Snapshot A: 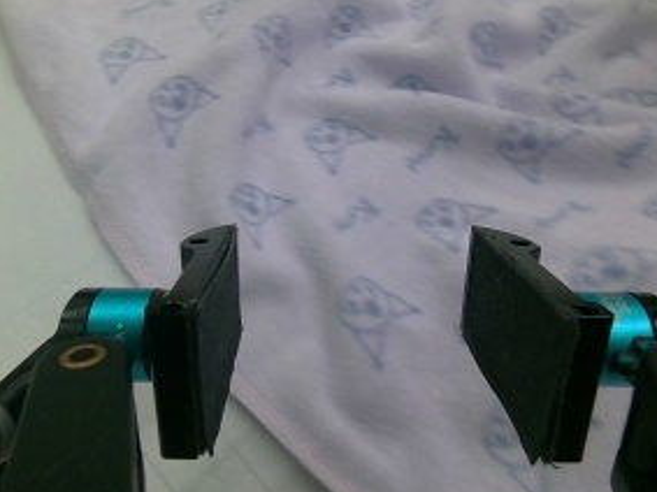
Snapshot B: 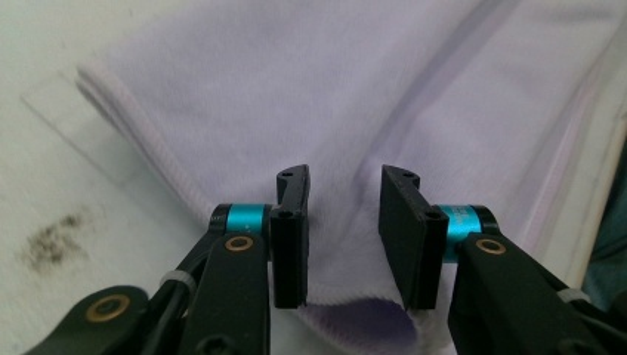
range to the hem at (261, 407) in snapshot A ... 15.3 centimetres
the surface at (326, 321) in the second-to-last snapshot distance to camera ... 16.9 centimetres
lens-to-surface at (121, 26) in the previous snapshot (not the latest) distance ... 24.3 centimetres
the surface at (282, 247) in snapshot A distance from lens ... 18.3 centimetres
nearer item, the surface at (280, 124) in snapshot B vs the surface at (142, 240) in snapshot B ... the surface at (142, 240) in snapshot B
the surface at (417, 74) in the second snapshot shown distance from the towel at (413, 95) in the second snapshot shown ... 1.1 centimetres
